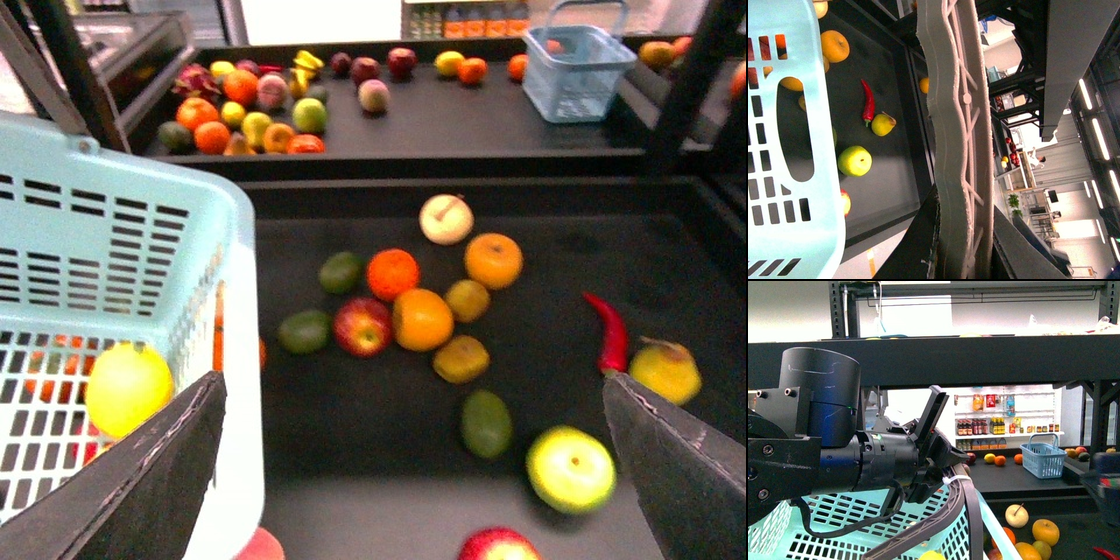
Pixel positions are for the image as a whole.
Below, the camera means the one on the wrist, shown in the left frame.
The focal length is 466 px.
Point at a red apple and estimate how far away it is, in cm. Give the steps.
Position in the image: (363, 326)
Edge pixels: (333, 327), (392, 327)
Size in pixels = 392 - 333 = 59 px
Real size ~ 8.4 cm
Distance = focal length * real size / size in pixels = 466 * 8.4 / 59 = 66.3 cm
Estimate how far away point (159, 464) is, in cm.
7.3
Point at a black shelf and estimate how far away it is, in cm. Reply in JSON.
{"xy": [351, 491], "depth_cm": 53.4}
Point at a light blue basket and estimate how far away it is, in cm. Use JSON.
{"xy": [141, 258], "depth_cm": 40.6}
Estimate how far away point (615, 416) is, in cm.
9.8
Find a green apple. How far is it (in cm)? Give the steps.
Position in the image: (570, 468)
Edge pixels: (542, 500), (599, 442)
Size in pixels = sqrt((599 - 542)**2 + (500 - 442)**2) = 81 px
Real size ~ 9.1 cm
Distance = focal length * real size / size in pixels = 466 * 9.1 / 81 = 52.4 cm
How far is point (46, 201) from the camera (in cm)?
36.7
